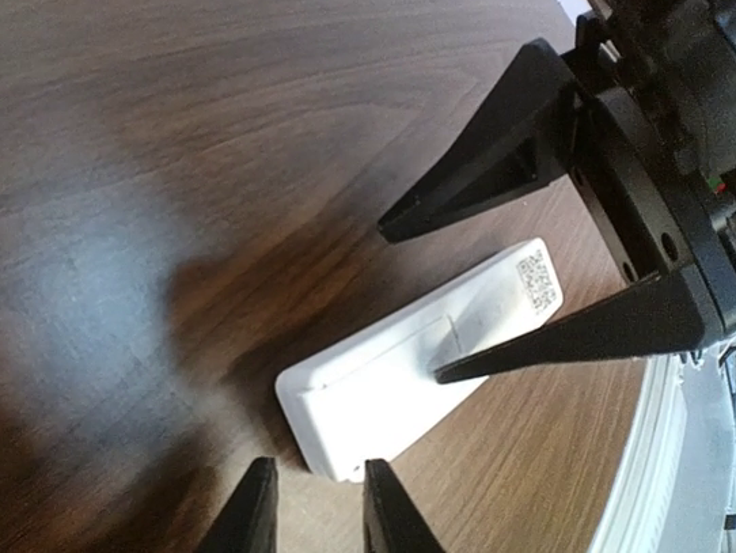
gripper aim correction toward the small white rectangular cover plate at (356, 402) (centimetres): 1 right, then 0 up
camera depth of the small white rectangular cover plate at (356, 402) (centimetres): 12
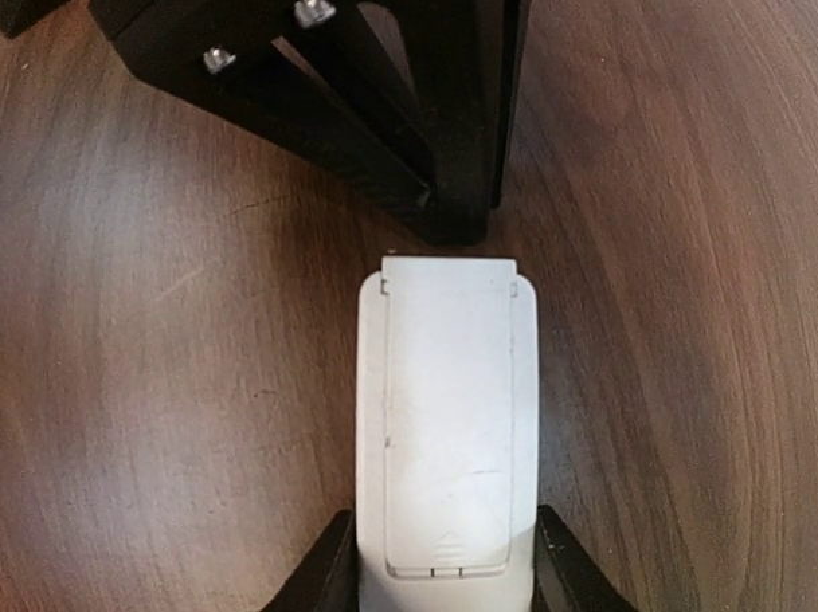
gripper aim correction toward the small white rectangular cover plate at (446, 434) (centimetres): 0 right, then 3 up
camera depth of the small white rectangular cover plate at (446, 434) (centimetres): 8
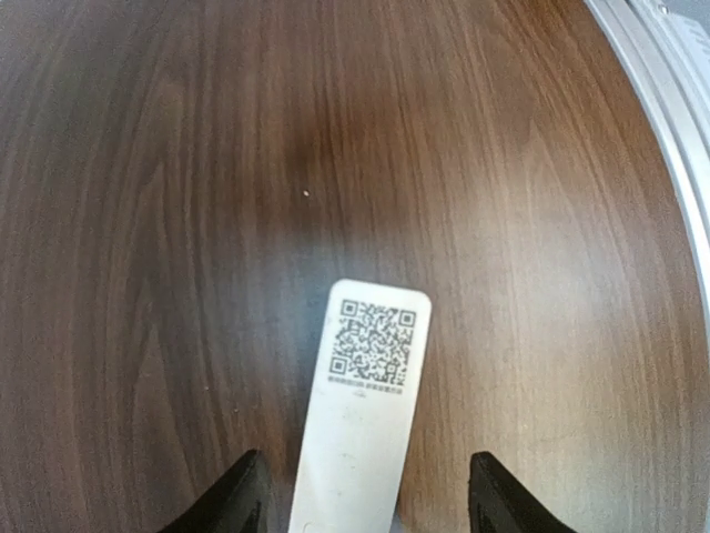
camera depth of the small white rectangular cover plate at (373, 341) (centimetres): 12
